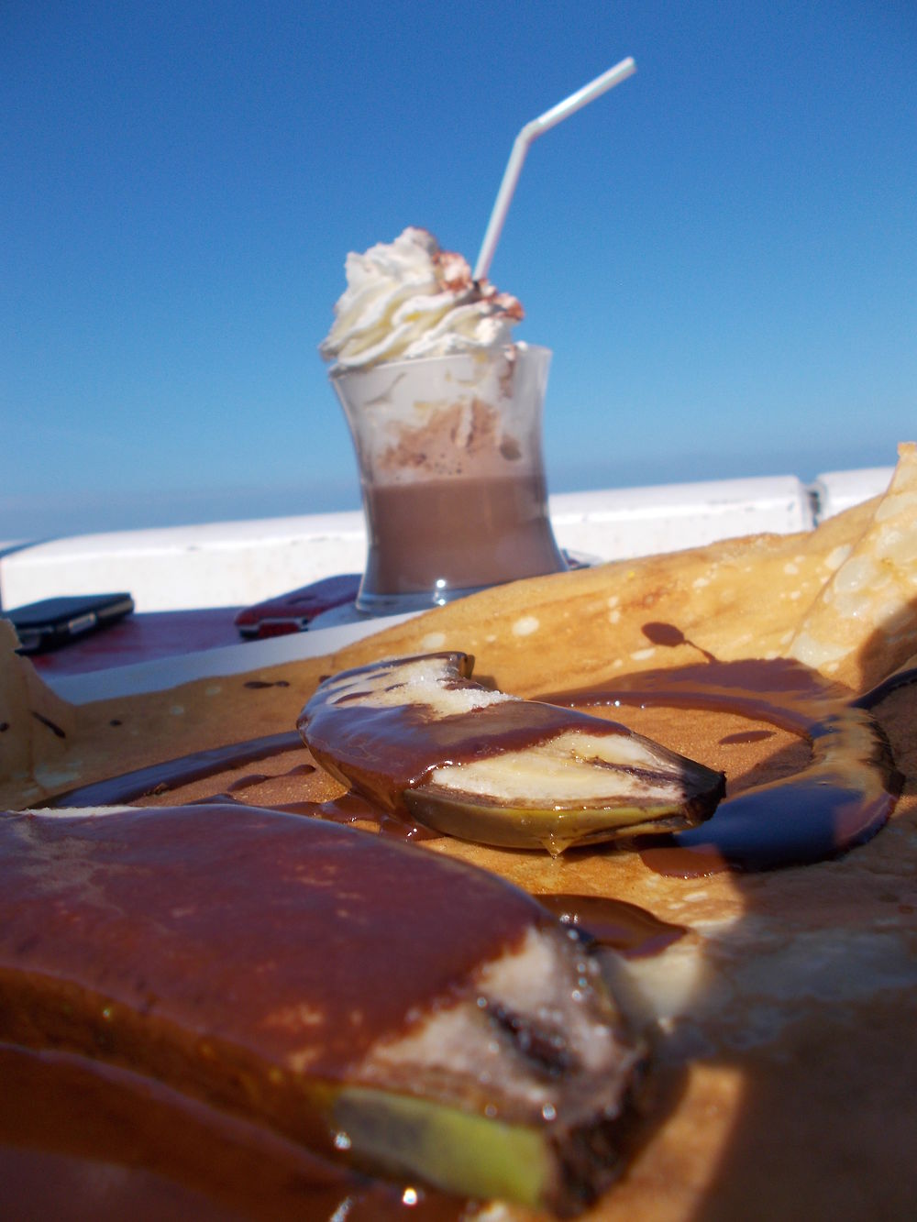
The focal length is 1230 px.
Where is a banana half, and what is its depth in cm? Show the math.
Location: (497, 759)
Endpoints: (303, 711), (710, 810)
Size in pixels = sqrt((710 - 303)**2 + (810 - 711)**2) = 419 px
True size ~ 8.3 cm
Distance from the camera = focal length * true size / size in pixels = 1230 * 8.3 / 419 = 24.4 cm
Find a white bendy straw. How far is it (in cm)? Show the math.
Location: (524, 148)
Endpoints: (475, 278), (629, 55)
Size in pixels = sqrt((629 - 475)**2 + (278 - 55)**2) = 271 px
True size ~ 10.7 cm
Distance from the camera = focal length * true size / size in pixels = 1230 * 10.7 / 271 = 48.6 cm
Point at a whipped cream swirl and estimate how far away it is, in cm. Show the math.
Location: (414, 304)
Endpoints: (334, 309), (515, 300)
Size in pixels = sqrt((515 - 334)**2 + (309 - 300)**2) = 181 px
True size ~ 7.1 cm
Distance from the camera = focal length * true size / size in pixels = 1230 * 7.1 / 181 = 48.2 cm
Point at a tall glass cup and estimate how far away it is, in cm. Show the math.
Location: (449, 473)
Endpoints: (442, 602), (457, 353)
Size in pixels = sqrt((457 - 442)**2 + (602 - 353)**2) = 249 px
True size ~ 9.9 cm
Distance from the camera = focal length * true size / size in pixels = 1230 * 9.9 / 249 = 48.9 cm
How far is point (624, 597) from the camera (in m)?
0.348
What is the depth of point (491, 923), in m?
0.197
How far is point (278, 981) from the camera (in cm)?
19.3
